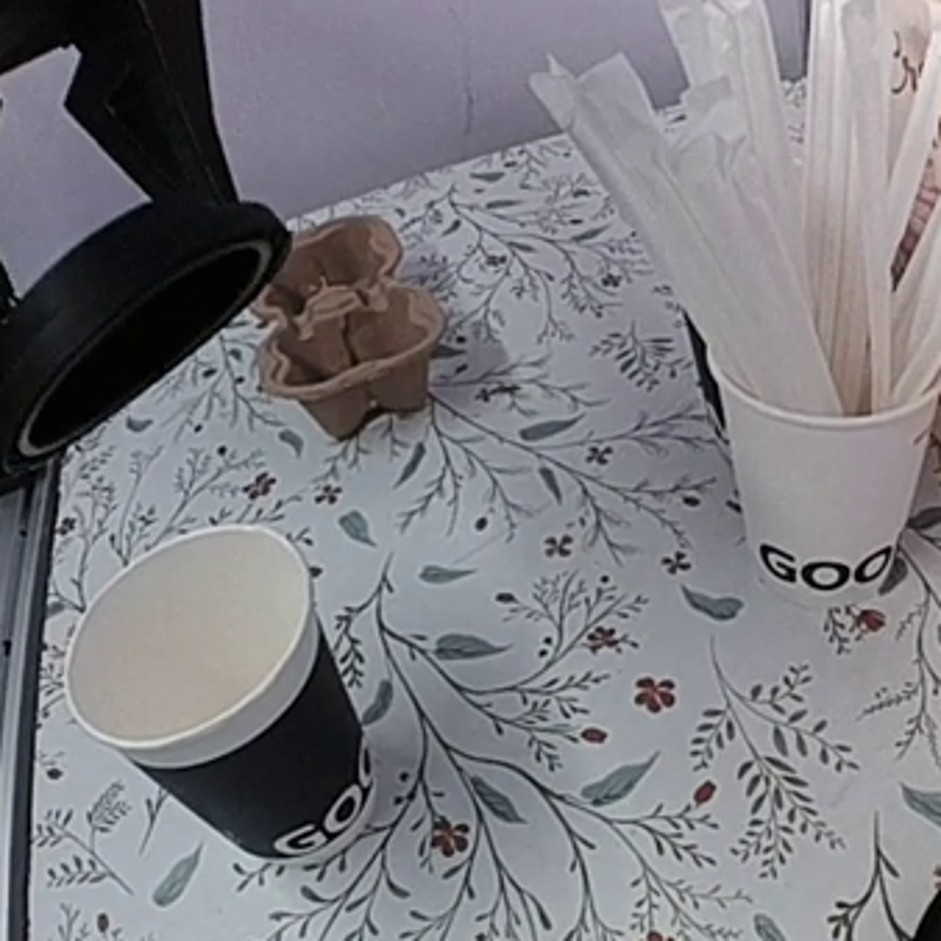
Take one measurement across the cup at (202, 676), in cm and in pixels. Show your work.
Physical span ≈ 11.5 cm
Edge pixels: (159, 547), (262, 856)
Span in the image = √((262 - 159)² + (856 - 547)²) = 326 px
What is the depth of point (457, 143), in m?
0.795
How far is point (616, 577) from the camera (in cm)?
40.7
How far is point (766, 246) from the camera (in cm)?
24.6
